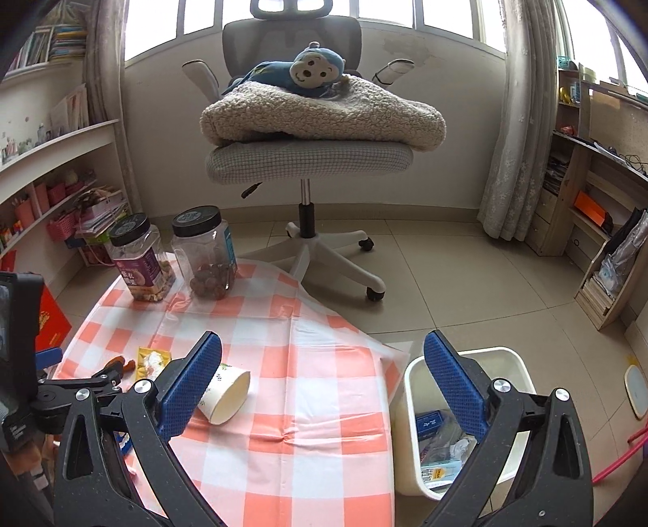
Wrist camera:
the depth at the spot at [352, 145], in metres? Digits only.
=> 0.464
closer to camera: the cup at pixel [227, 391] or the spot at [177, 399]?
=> spot at [177, 399]
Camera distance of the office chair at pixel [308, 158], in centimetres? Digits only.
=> 44.4
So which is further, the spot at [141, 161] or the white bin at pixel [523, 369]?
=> spot at [141, 161]
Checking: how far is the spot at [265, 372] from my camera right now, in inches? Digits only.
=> 13.1
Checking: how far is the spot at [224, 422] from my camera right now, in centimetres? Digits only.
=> 25.8
